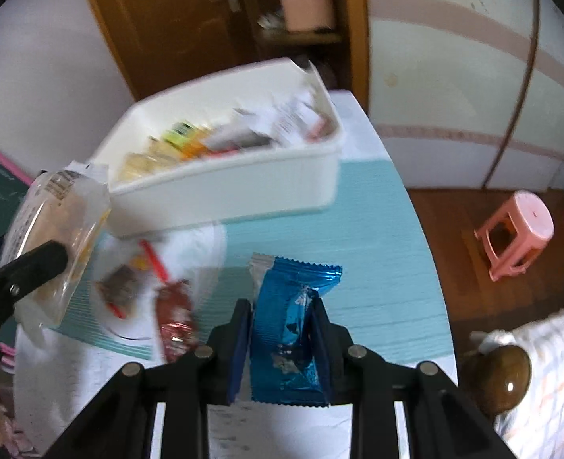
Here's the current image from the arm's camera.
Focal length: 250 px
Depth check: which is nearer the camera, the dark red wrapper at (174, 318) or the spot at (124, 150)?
The dark red wrapper at (174, 318).

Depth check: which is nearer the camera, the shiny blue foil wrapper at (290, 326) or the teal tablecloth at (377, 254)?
The shiny blue foil wrapper.

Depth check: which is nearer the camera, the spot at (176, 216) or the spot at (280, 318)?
The spot at (280, 318).

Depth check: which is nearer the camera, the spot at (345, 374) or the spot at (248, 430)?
The spot at (345, 374).

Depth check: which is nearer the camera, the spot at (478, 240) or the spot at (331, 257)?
The spot at (331, 257).

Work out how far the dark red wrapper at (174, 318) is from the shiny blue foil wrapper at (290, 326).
135 millimetres.

